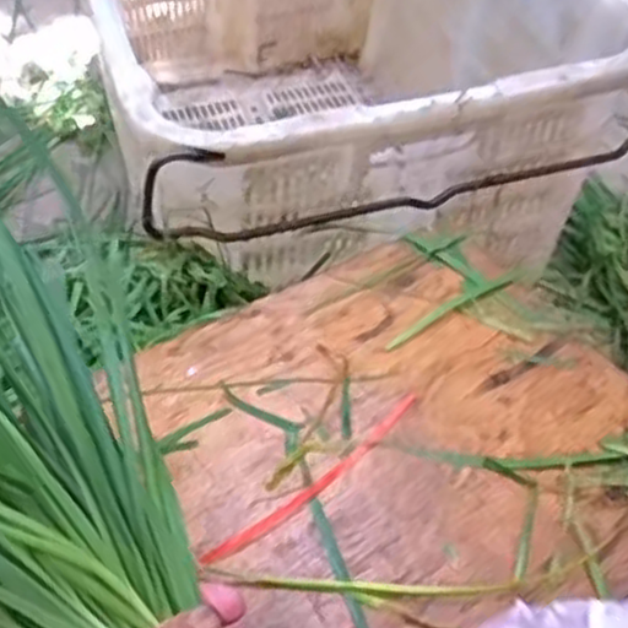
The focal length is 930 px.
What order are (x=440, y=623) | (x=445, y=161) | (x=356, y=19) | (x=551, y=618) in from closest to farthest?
1. (x=551, y=618)
2. (x=440, y=623)
3. (x=445, y=161)
4. (x=356, y=19)

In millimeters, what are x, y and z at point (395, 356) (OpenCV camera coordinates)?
(52, 28, 611)

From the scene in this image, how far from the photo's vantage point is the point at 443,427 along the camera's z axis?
1.903 feet

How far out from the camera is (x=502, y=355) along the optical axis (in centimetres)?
62.5

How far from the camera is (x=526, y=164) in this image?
2.738ft

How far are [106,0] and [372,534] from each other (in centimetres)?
54.1

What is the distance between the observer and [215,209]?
75.5 cm

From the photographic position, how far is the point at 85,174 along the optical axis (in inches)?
45.69

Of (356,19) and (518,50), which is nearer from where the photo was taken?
(518,50)

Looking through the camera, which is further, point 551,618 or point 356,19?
point 356,19

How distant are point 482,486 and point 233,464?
148mm

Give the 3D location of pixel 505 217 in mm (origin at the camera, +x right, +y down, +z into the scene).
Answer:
(176, -89, 879)

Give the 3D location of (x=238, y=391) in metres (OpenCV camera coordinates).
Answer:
(-0.049, 0.050, 0.595)

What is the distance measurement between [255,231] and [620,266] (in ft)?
1.59

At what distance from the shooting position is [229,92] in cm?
127.6

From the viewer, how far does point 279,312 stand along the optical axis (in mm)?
644

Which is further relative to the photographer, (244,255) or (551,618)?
(244,255)

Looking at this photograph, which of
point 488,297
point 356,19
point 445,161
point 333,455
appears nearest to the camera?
point 333,455

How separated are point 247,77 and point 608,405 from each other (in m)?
0.86

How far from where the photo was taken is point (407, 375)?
0.60 metres

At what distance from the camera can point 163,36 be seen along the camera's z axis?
1.26 m

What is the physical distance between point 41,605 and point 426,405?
318 millimetres

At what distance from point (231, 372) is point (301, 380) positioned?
4.6 cm
